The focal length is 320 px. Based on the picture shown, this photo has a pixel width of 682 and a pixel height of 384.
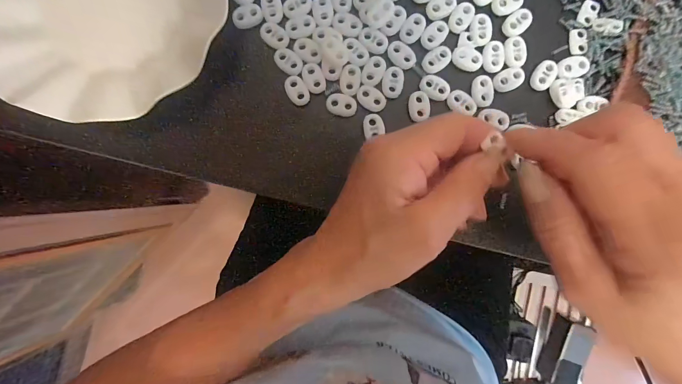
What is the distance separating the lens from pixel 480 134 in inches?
6.60

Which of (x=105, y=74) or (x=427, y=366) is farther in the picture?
(x=427, y=366)

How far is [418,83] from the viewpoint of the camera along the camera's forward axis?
23.8cm

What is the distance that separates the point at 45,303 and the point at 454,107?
35.99 inches

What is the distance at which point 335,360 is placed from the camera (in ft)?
0.787

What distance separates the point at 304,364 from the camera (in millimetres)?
224

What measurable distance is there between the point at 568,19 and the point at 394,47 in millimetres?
133

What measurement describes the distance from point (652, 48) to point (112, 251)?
40.72 inches

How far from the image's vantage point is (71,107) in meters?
0.221

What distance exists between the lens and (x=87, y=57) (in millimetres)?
238

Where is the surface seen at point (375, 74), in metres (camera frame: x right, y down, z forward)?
(0.025, -0.087, 0.235)

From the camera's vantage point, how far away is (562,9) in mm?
241

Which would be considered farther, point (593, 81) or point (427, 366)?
point (427, 366)

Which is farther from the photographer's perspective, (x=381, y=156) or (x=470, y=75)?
(x=470, y=75)

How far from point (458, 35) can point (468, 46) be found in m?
0.011

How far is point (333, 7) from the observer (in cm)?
23.7

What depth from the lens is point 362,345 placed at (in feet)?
0.891

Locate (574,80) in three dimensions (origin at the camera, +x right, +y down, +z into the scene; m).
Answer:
(0.172, -0.082, 0.235)

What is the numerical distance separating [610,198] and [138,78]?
0.946ft

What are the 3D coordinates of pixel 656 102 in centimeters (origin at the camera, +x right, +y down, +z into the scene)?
(22.6, -6.4, 23.0)

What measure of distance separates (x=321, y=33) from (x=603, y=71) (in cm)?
21.1
